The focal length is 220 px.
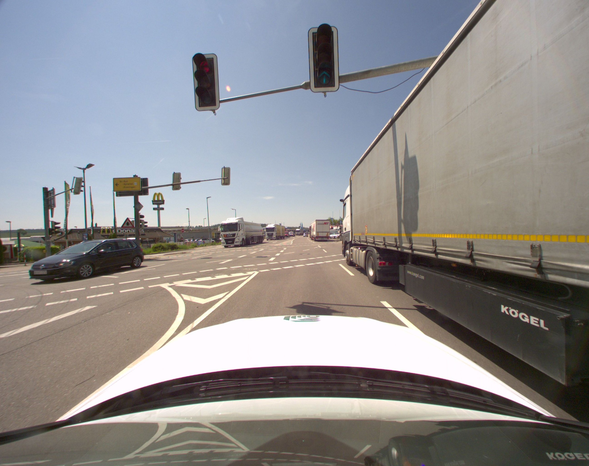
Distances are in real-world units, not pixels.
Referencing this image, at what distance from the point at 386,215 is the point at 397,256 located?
1179mm

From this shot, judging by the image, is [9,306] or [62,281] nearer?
[9,306]

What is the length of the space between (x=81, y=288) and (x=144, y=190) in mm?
11957

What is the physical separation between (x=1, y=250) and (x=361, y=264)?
37620 millimetres

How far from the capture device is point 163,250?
26376 mm

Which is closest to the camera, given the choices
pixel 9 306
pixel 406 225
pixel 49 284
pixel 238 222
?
pixel 406 225

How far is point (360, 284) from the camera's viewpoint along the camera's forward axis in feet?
21.4

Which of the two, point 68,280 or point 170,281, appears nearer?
point 170,281

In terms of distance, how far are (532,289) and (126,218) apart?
20209 mm

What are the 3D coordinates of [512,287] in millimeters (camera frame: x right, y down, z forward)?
(2547, 648, 2622)

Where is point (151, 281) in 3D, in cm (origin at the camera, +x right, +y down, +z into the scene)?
(-504, 167, 756)

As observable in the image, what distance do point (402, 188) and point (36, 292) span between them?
10.7 metres

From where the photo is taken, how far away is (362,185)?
24.1ft

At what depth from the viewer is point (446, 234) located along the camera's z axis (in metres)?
3.14

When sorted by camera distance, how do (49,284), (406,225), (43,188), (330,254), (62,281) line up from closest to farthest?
(406,225)
(49,284)
(62,281)
(330,254)
(43,188)

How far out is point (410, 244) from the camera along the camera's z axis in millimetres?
4118

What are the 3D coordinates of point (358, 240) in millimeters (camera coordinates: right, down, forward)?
(2194, 324, 8075)

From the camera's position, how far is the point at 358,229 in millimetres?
7910

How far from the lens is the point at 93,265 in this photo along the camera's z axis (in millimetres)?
9392

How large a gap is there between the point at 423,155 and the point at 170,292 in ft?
21.1

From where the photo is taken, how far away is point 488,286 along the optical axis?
2.65 metres

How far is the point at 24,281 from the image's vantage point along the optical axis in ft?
30.9

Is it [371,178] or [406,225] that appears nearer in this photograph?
[406,225]
